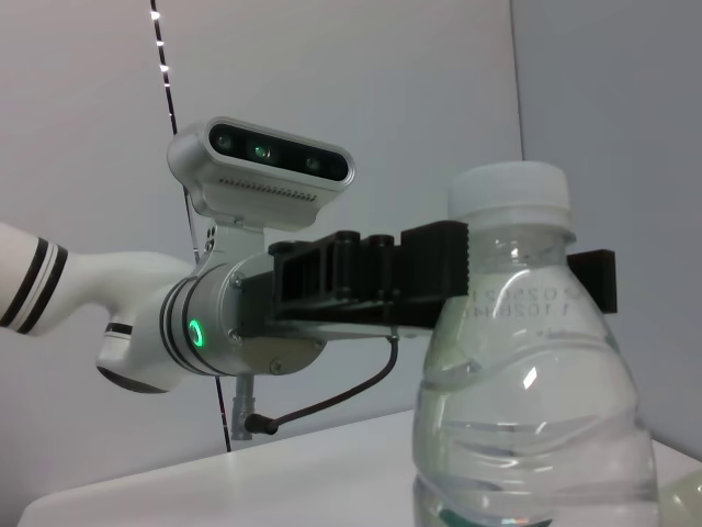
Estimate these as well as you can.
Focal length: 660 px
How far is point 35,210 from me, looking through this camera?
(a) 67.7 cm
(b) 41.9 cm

(a)

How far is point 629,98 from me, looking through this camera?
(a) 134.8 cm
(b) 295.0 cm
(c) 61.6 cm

(c)

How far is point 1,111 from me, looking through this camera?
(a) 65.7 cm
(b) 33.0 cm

(a)

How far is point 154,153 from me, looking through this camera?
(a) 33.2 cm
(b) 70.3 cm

(b)

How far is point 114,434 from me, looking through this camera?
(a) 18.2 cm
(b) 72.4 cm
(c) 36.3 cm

(b)

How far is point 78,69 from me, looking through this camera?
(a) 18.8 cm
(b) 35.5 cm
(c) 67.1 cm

(c)

